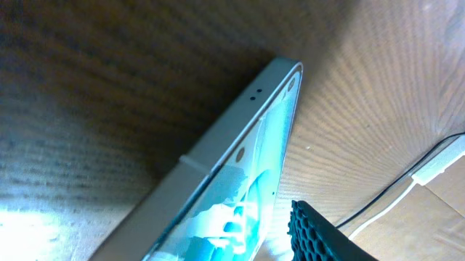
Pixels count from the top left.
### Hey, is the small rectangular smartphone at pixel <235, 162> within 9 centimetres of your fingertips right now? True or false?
True.

